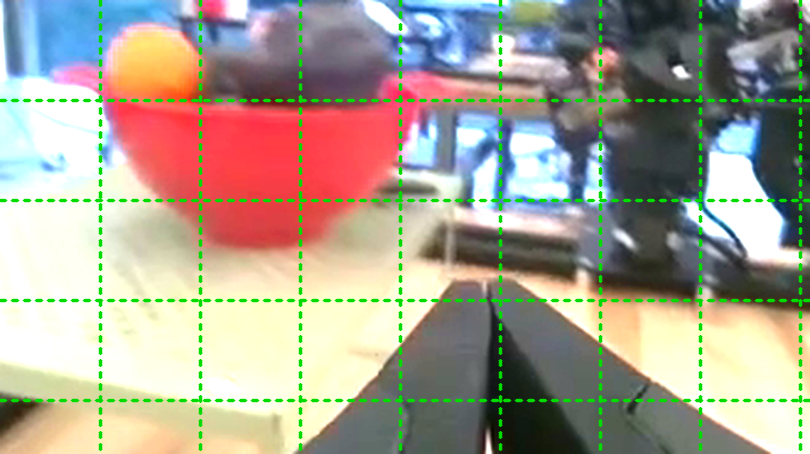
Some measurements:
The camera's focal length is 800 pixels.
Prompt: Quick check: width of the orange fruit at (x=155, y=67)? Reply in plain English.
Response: Around 42mm across.

